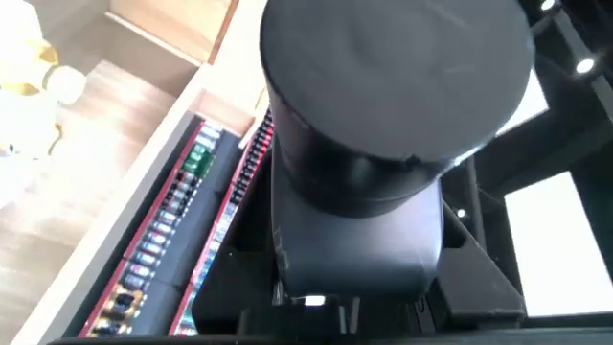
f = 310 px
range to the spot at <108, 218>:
42.5 cm
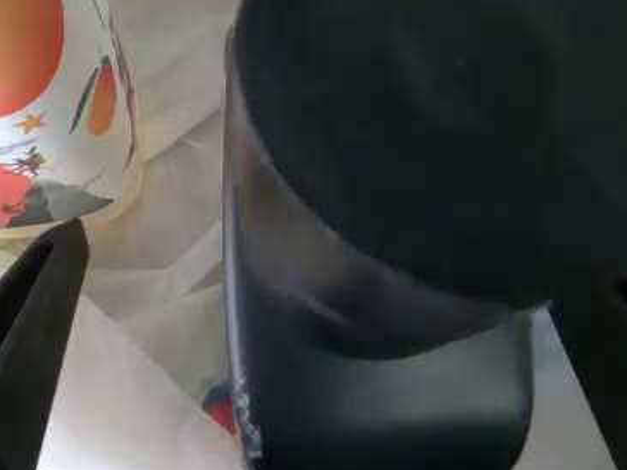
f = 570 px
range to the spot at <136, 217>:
16.1 cm
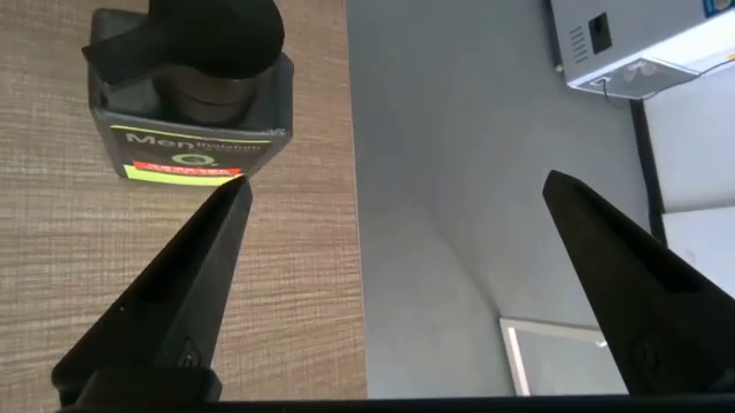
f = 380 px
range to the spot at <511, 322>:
137.5 cm
